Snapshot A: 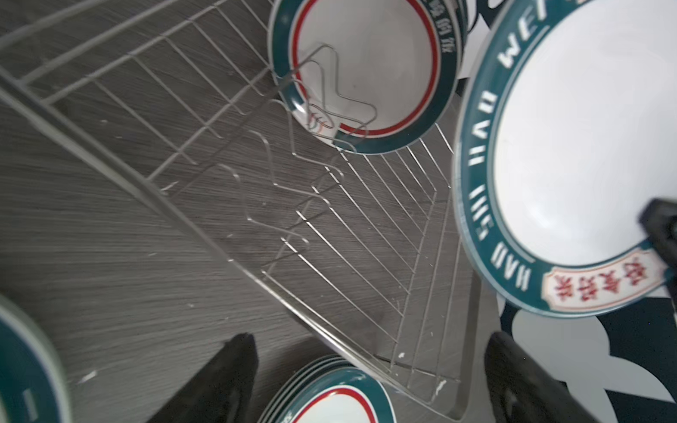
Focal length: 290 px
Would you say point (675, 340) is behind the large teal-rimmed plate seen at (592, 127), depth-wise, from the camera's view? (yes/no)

yes

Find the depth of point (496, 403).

0.089 metres

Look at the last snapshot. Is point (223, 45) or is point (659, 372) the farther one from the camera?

point (659, 372)

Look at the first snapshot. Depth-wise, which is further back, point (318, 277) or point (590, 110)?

point (318, 277)

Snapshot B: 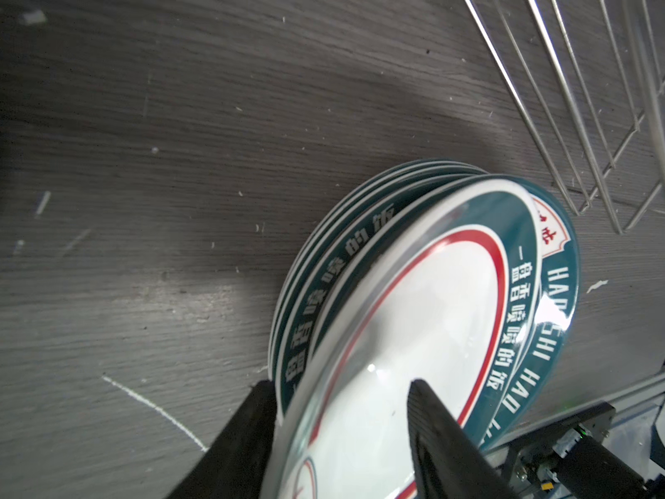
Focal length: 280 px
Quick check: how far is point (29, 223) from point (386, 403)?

0.166 metres

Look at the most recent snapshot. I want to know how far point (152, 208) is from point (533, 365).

0.233 metres

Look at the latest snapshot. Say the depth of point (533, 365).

0.181 metres

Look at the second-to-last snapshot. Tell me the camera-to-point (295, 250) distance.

0.311 metres

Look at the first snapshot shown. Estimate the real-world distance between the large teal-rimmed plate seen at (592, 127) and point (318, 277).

0.267 metres

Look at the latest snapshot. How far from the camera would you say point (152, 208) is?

0.119 metres

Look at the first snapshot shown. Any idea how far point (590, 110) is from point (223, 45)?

0.305 metres

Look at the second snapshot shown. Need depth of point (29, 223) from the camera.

0.107 metres

